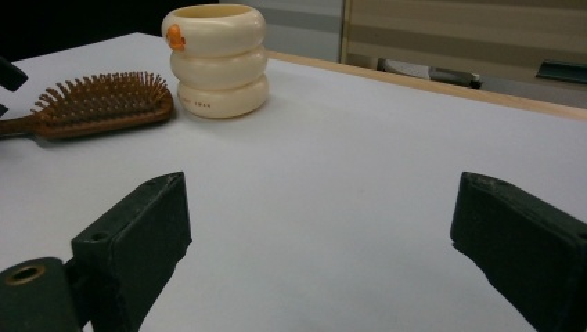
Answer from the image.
Input: Seen from the camera, which is farther off, the spot at pixel (x=539, y=285) or the cup near (x=216, y=58)?
[a] the cup near (x=216, y=58)
[b] the spot at pixel (x=539, y=285)
Output: [a]
Input: From where this photo was taken, how far away is the hairbrush near (x=104, y=104)?
[a] 14 centimetres
[b] 29 centimetres
Output: [b]
Input: Judging from the image, how far is the cup near (x=216, y=58) from the spot at pixel (x=382, y=172)?
[a] 169 centimetres
[b] 39 centimetres
[c] 18 centimetres
[d] 81 centimetres
Output: [c]
Input: Is the spot at pixel (x=382, y=172) more remote from the camera than the spot at pixel (x=216, y=285)?
[a] Yes
[b] No
Output: [a]
Input: How much farther from the viewer is the spot at pixel (x=241, y=147) than the spot at pixel (x=434, y=246)?
[a] 9 centimetres
[b] 7 centimetres
Output: [a]
Input: Estimate depth: the spot at pixel (x=381, y=50).
[a] 140 centimetres
[b] 74 centimetres
Output: [a]
